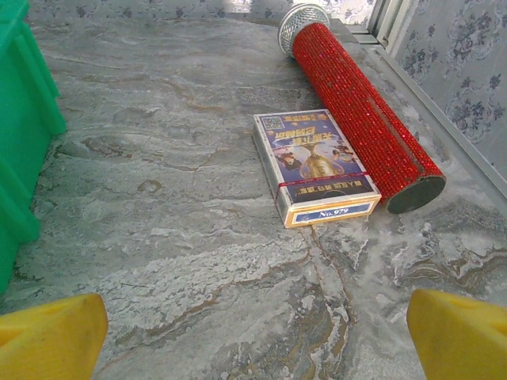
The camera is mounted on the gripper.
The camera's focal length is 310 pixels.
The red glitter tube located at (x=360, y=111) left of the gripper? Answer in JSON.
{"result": false}

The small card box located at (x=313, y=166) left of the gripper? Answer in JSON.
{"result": false}

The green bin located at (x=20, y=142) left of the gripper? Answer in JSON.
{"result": true}

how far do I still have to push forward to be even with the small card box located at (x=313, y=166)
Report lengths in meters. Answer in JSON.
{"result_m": 0.115}

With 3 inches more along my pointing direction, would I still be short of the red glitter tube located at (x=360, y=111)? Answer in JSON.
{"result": true}

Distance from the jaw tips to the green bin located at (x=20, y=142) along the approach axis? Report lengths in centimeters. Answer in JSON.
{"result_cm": 9.7}

